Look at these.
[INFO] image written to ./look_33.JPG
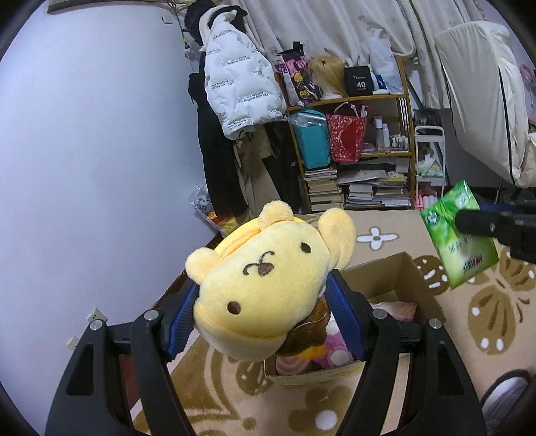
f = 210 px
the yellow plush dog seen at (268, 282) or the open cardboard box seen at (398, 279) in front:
the yellow plush dog
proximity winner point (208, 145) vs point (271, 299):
point (271, 299)
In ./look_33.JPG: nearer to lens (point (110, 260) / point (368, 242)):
point (368, 242)
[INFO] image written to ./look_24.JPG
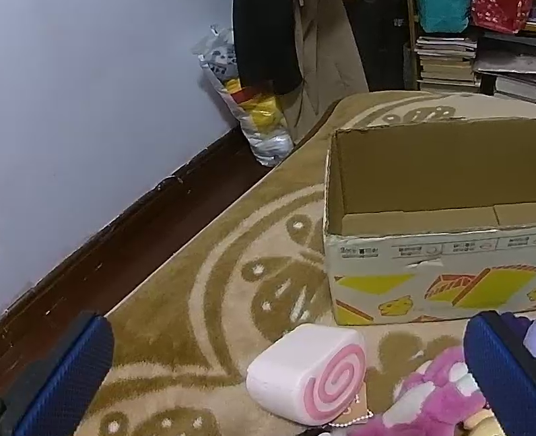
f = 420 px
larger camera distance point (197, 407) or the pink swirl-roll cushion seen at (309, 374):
point (197, 407)
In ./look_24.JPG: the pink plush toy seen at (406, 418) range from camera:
0.233 m
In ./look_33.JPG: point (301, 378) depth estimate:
0.201 m
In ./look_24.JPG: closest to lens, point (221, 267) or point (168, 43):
point (221, 267)
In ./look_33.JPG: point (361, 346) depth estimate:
0.061 m
